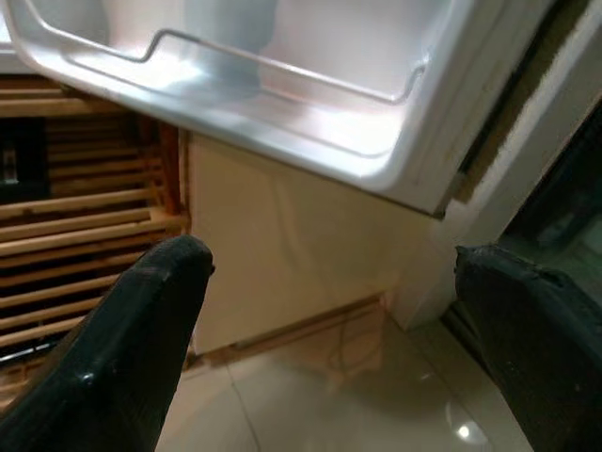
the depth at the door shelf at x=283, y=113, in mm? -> around 267 mm
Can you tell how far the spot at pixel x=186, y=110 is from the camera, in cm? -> around 27.7 cm
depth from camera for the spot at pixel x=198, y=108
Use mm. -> around 275 mm
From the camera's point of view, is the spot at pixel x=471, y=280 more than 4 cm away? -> yes
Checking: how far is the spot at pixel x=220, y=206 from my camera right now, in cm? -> around 54.1 cm
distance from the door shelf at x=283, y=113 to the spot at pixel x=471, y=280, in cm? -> around 20.3 cm
